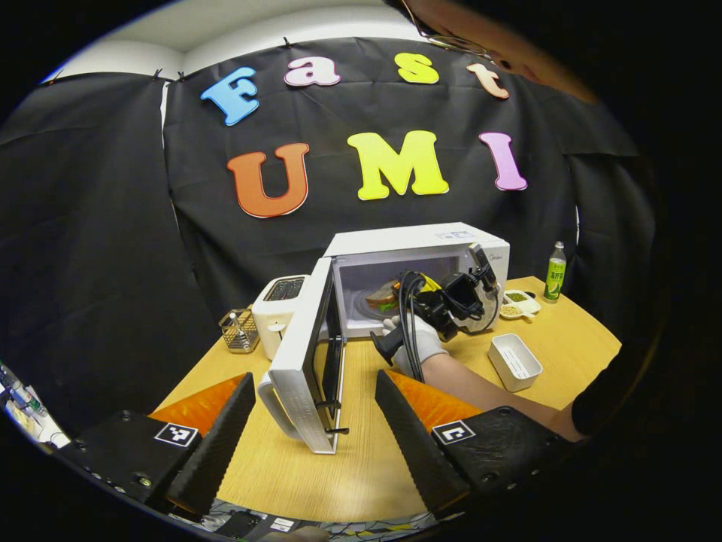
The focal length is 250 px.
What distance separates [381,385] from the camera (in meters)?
0.139

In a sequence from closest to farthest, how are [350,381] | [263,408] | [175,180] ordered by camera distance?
[263,408]
[350,381]
[175,180]

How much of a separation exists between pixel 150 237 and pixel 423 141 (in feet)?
3.365

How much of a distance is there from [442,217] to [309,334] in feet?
2.472

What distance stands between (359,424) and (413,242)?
41.9 centimetres

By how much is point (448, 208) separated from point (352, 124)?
1.578 feet

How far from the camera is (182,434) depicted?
0.050m

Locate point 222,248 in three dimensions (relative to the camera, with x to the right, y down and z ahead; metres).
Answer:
(-0.485, -0.096, 0.748)

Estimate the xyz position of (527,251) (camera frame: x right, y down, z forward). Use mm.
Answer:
(731, -99, 859)

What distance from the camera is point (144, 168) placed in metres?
0.495

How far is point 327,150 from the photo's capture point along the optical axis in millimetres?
727

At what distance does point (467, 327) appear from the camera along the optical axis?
0.527 meters

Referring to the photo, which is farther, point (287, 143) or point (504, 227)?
point (504, 227)

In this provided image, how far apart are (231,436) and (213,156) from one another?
36.46 inches

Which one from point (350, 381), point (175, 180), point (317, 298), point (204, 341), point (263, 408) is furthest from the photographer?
point (204, 341)

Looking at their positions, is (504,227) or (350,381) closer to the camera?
(350,381)

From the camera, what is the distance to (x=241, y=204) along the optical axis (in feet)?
2.378

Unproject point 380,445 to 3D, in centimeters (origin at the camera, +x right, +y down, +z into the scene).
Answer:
(4.3, 29.1, 26.9)

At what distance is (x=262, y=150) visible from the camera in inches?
27.14

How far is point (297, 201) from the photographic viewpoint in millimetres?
760

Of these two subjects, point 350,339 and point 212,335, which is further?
point 212,335

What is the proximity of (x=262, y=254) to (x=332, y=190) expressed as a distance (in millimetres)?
354

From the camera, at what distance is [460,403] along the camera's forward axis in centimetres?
9.8
